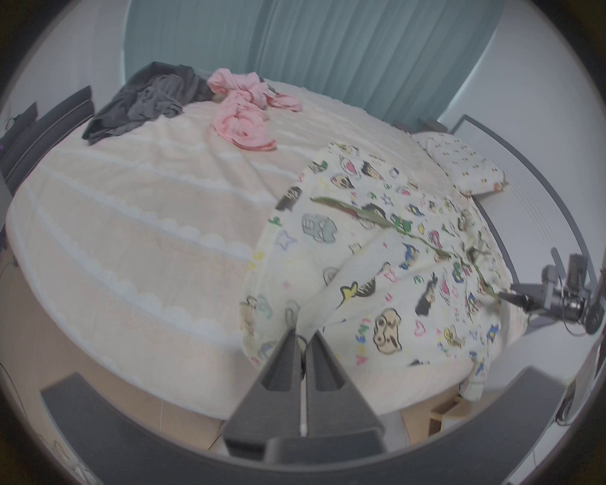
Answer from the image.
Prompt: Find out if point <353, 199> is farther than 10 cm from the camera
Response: Yes.

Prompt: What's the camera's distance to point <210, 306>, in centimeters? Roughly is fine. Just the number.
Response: 12

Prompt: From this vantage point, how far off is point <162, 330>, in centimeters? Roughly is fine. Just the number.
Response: 9

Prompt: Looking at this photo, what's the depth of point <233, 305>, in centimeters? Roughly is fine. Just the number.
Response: 12

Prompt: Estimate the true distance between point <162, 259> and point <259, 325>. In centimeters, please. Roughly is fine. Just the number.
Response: 11

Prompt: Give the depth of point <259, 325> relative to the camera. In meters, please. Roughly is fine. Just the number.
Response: 0.12

